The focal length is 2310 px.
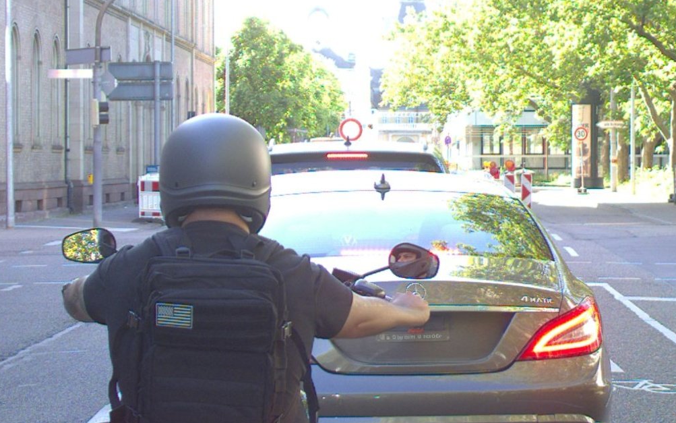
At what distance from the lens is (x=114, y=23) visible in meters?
64.1

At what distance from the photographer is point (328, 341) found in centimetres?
517

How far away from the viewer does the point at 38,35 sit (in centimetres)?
5403

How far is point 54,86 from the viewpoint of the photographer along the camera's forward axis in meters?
56.8

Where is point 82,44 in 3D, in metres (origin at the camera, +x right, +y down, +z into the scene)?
(-6.63, -4.31, 60.28)

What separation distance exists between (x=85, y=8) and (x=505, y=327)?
52.2 m

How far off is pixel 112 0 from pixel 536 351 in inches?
2156

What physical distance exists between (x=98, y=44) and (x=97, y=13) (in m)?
0.81

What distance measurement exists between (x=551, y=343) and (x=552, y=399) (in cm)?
35

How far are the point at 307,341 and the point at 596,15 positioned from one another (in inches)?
2784

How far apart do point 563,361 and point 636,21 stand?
212 ft

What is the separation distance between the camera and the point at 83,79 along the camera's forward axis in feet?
198

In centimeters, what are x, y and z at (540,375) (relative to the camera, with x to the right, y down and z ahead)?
(81, 65, 926)

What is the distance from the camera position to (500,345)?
29.7 feet

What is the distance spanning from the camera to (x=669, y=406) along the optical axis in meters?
14.0

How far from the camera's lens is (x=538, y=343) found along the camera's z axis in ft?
30.2

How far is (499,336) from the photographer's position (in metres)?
9.06

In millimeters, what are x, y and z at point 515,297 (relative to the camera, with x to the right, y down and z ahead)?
(712, 343, 9245)
